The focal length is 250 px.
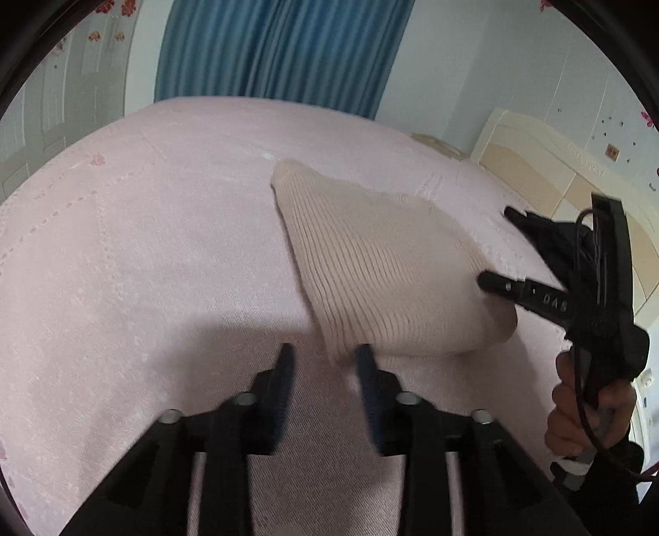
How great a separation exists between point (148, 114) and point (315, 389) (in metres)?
1.09

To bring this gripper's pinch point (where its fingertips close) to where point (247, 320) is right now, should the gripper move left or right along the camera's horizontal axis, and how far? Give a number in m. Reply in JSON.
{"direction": "left", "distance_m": 0.059}

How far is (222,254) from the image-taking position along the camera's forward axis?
0.23 meters

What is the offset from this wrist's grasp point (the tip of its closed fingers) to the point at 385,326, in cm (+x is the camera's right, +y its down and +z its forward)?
(4.1, -0.7, 3.6)

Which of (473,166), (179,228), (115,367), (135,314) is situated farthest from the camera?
(473,166)

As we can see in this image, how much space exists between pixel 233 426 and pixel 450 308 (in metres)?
0.18

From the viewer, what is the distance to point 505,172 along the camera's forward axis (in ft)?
4.16

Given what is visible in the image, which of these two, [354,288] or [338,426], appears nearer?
[338,426]

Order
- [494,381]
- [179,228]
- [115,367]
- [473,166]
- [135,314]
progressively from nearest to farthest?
[115,367]
[135,314]
[494,381]
[179,228]
[473,166]

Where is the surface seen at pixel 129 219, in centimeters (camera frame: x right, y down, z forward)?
(-23.4, -7.8, 23.1)

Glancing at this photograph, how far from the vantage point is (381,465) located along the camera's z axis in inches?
5.25

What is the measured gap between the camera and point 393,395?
83mm

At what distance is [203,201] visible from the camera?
28.8cm

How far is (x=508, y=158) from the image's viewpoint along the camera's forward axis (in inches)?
48.26

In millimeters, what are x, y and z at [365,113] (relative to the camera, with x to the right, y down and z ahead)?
(341, -1432, 1759)

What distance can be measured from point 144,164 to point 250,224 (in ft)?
0.93

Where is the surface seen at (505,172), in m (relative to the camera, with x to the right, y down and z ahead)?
(1.224, -0.753, 1.268)

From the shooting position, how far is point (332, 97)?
1635 mm

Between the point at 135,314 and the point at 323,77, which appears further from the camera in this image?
the point at 323,77

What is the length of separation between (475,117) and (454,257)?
2.21m

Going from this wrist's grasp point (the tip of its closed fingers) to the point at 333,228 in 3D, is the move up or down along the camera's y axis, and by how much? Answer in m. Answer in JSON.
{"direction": "up", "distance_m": 0.087}

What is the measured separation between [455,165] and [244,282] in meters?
1.26

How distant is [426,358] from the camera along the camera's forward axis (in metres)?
0.20

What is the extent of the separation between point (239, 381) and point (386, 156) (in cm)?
74.7

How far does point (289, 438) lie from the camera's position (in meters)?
0.14

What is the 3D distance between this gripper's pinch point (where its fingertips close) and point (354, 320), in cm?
4.6

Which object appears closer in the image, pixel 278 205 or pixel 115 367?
pixel 115 367
